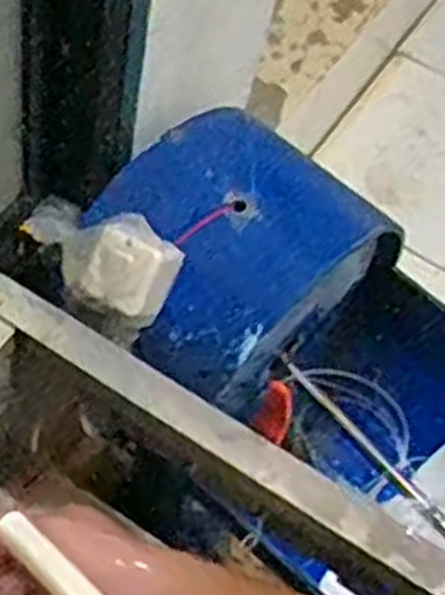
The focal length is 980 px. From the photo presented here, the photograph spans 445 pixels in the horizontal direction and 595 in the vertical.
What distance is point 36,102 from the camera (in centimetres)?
75.9

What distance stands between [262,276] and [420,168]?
930 millimetres

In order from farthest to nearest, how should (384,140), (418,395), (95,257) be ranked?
(384,140), (418,395), (95,257)

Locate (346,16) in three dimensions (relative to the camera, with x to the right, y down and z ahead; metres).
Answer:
(0.182, -0.417, 1.468)

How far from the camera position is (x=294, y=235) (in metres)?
0.820

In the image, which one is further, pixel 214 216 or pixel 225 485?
pixel 214 216

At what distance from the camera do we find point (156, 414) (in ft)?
2.097

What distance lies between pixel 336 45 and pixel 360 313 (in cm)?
64.1

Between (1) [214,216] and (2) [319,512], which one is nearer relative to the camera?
(2) [319,512]

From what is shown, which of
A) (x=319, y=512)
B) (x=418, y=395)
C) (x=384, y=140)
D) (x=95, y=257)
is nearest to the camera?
(x=319, y=512)

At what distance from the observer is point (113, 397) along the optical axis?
0.647m

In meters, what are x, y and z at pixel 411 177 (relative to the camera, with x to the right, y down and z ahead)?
(0.308, -0.199, 1.654)

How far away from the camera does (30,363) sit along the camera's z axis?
0.669 m

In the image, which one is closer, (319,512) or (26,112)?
(319,512)

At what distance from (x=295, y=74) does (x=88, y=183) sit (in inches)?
26.45

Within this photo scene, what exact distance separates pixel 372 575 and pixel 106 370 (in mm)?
208

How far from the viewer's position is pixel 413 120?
1665 millimetres

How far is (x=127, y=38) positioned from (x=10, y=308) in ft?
0.761

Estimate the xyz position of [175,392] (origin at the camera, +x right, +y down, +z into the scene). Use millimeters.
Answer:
(-31, 61, 640)

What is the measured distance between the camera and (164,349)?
789mm

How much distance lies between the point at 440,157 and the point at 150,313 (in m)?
1.058

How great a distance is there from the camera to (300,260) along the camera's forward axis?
81.7 cm

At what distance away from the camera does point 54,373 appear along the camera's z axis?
26.02 inches
